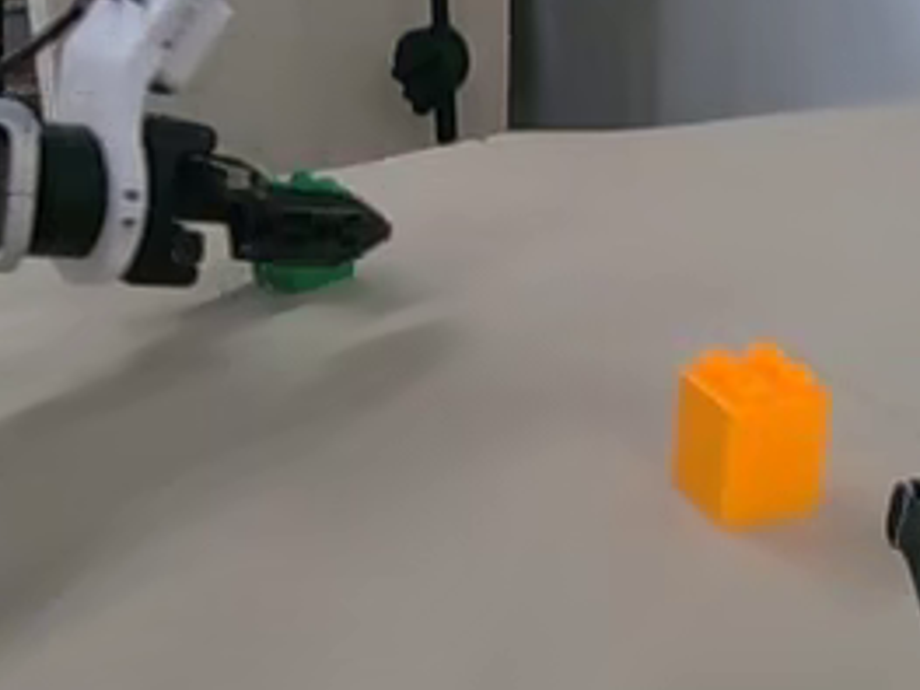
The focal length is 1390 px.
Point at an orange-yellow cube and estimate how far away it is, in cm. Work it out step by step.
Pixel: (753, 411)
Edges: (752, 352), (752, 527)
Apparent size = 527 - 352 = 175 px
Physical size ≈ 4.9 cm
Depth = focal length * physical size / apparent size = 1390 * 4.9 / 175 = 38.9 cm
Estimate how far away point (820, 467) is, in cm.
38.3
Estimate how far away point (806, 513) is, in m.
0.389
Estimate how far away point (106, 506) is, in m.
0.417
